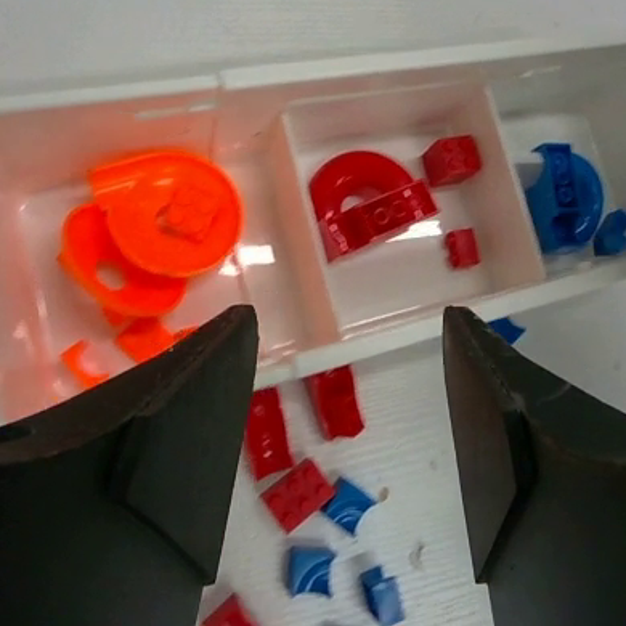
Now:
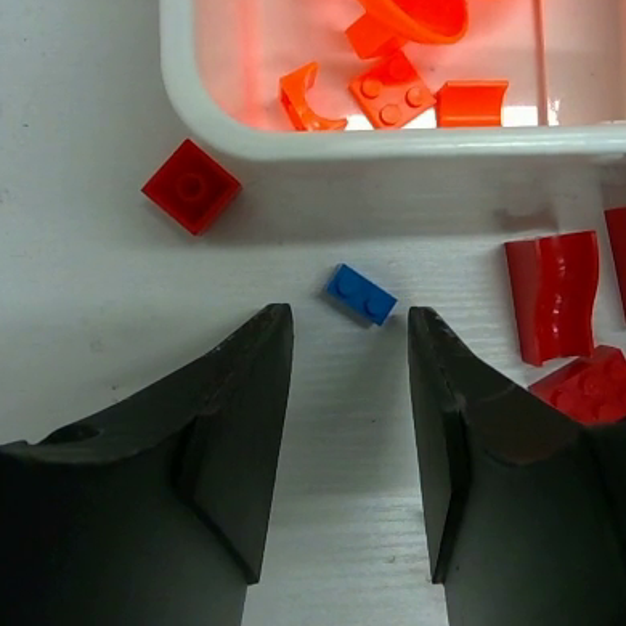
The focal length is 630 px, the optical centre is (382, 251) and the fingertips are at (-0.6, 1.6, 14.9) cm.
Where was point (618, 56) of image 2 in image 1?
[295, 283]
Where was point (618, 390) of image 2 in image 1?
[315, 487]
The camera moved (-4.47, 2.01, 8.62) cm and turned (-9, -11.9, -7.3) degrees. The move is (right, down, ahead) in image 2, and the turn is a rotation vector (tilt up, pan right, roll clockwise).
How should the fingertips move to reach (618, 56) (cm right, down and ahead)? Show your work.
In image 1: (295, 283)
Lens distortion: small
Corrected for the turn = (295, 283) rotated by (9, 11.9, 7.3) degrees = (429, 181)
Shift in x = 429 - 618 = -189 px
Pixels from centre = 429 - 382 = 47 px
Depth = (focal length * move right - pixels from centre * move ahead) / shift = (630 * (-4.47) - 47 * 8.62) / (-189) = (-2816.1 - 405.14) / (-189) = -3221.24 / (-189) = 17.0 cm
Right of the camera = (x - centre x) * depth / focal length = (618 - 382) * 17.0 / 630 = 6.4 cm
Down from the camera = (y - centre y) * depth / focal length = (56 - 251) * 17.0 / 630 = -5.3 cm
From the fingertips = (right, down, depth) - fingertips = (6.4, -5.3, 17.0) - (-0.6, 1.6, 14.9) = (7.0, -6.9, 2.1) cm
Would closing now pinch that exact spot? no
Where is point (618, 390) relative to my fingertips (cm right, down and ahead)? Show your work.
In image 1: (315, 487)
Lens distortion: small
Corrected for the turn = (315, 487) rotated by (9, 11.9, 7.3) degrees = (424, 377)
Shift in x = 424 - 618 = -194 px
Pixels from centre = 424 - 382 = 42 px
Depth = (focal length * move right - pixels from centre * move ahead) / shift = (630 * (-4.47) - 42 * 8.62) / (-194) = (-2816.1 - 362.04) / (-194) = -3178.14 / (-194) = 16.4 cm
Right of the camera = (x - centre x) * depth / focal length = (618 - 382) * 16.4 / 630 = 6.1 cm
Down from the camera = (y - centre y) * depth / focal length = (390 - 251) * 16.4 / 630 = 3.6 cm
From the fingertips = (right, down, depth) - fingertips = (6.1, 3.6, 16.4) - (-0.6, 1.6, 14.9) = (6.7, 2.0, 1.5) cm
Would closing now pinch that exact spot? no
